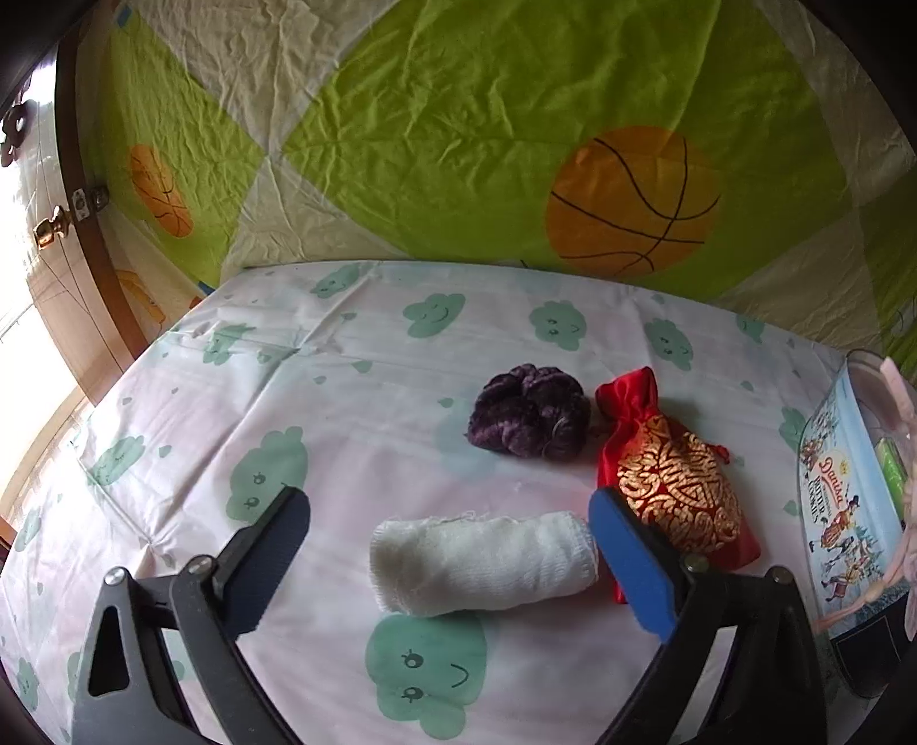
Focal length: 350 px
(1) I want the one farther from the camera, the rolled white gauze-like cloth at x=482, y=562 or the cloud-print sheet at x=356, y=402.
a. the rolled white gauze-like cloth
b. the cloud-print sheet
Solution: b. the cloud-print sheet
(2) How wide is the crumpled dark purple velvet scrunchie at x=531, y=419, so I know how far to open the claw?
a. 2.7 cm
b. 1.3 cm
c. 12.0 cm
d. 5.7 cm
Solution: d. 5.7 cm
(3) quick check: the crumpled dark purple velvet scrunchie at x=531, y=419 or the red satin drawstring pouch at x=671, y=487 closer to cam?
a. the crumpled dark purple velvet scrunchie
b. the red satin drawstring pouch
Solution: b. the red satin drawstring pouch
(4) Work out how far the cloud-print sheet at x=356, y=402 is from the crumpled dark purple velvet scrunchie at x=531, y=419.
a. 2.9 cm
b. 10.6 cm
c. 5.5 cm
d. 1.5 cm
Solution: b. 10.6 cm
